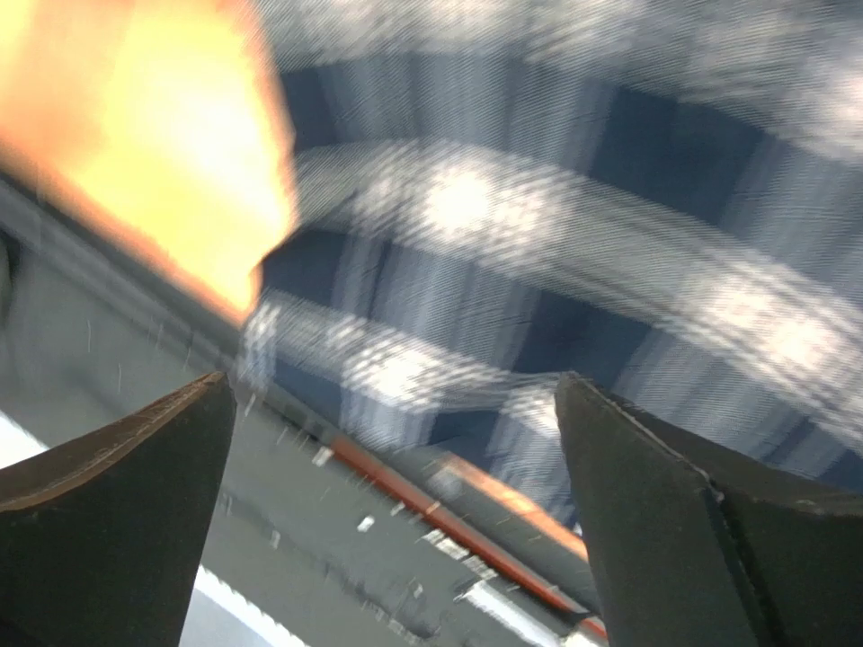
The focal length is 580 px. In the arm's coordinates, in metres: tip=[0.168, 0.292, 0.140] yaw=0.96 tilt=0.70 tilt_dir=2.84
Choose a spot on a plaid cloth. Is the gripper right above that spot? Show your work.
Plaid cloth: at (640, 190)
Spot straight below the gripper: (460, 304)
Error right in the image ≈ 0.072 m
Error up in the image ≈ 0.049 m
Image right, in the arm's axes = (cos(yaw), sin(yaw)) = (cos(0.96), sin(0.96)) = (0.574, 0.819)
Image up, in the arm's axes = (-sin(yaw), cos(yaw)) = (-0.819, 0.574)
Move = error right · image right + error up · image up = 0.072 · (0.574, 0.819) + 0.049 · (-0.819, 0.574) = (0.001, 0.087) m
New position = tip + move = (0.168, 0.292) + (0.001, 0.087) = (0.169, 0.379) m
Distance to move = √(0.001² + 0.087²) = 0.087 m
Lined up (within 0.02 m)? 0.087 ≥ 0.02, so no
